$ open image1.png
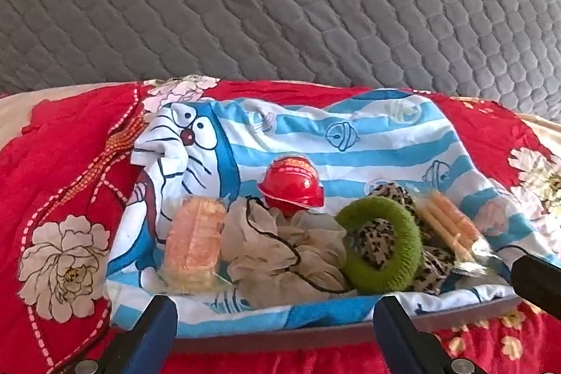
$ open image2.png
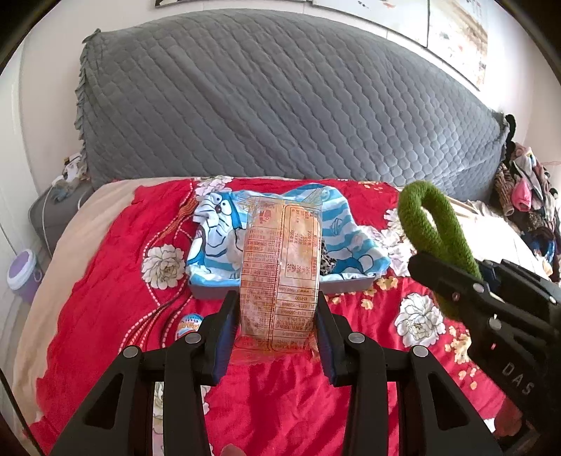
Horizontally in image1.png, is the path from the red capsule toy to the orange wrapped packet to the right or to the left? Left
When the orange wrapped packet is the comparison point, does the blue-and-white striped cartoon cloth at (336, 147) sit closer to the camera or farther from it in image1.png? Farther
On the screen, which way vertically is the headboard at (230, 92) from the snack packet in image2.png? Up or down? Up
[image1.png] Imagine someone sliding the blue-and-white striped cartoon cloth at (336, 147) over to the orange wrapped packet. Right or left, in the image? Left
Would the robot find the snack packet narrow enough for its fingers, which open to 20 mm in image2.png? No
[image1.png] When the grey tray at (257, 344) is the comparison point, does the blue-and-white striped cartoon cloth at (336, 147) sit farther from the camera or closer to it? Farther
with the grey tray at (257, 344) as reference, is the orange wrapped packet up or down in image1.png Up
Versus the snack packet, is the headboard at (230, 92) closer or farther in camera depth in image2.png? Farther
